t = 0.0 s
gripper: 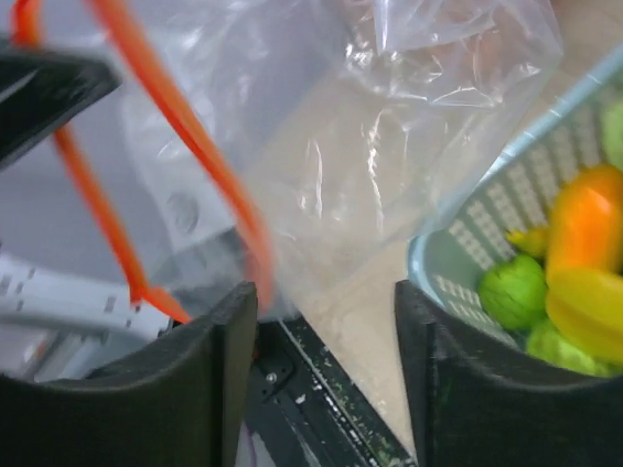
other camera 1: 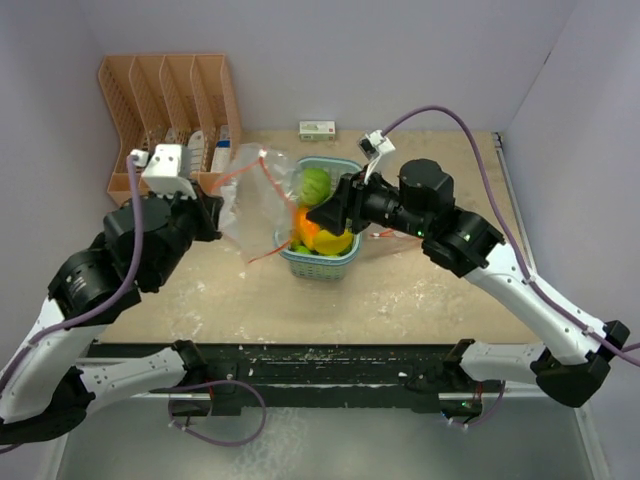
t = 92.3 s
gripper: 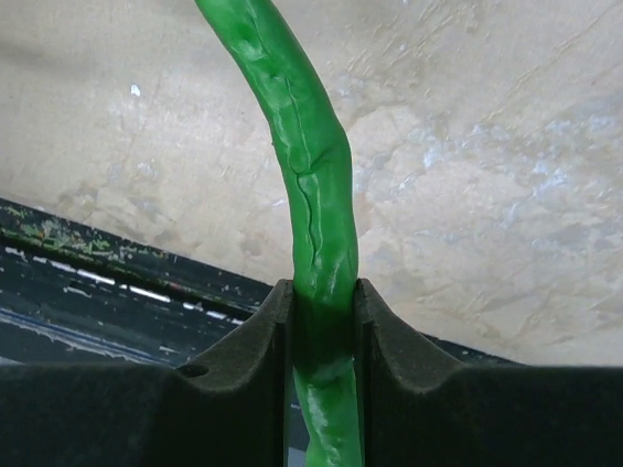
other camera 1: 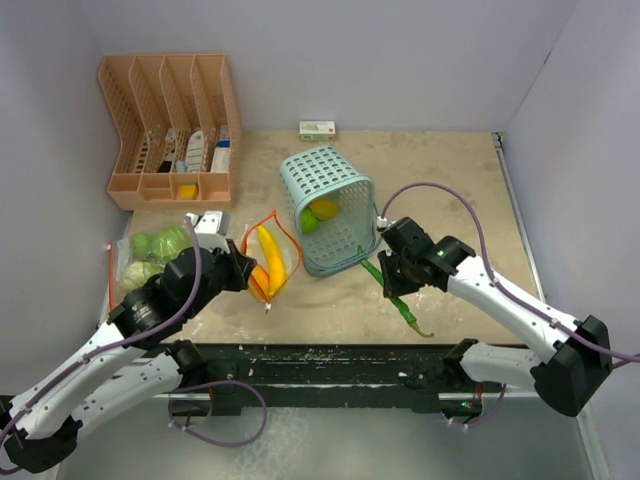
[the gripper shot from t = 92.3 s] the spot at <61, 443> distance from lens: 3.1 centimeters
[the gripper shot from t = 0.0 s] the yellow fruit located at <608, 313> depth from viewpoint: 29.8 centimeters
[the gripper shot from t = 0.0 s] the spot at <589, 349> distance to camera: 32.3 centimeters
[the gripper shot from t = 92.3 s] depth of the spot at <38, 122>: 25.2 centimeters
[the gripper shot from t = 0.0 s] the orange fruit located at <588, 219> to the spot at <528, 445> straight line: 36.8 centimeters
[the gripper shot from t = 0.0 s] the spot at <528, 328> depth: 39.5 centimeters
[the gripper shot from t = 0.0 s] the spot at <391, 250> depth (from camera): 55.3 centimeters
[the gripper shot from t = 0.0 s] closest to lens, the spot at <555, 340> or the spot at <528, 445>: the spot at <528, 445>
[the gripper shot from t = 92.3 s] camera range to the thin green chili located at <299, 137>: 12.1 centimeters
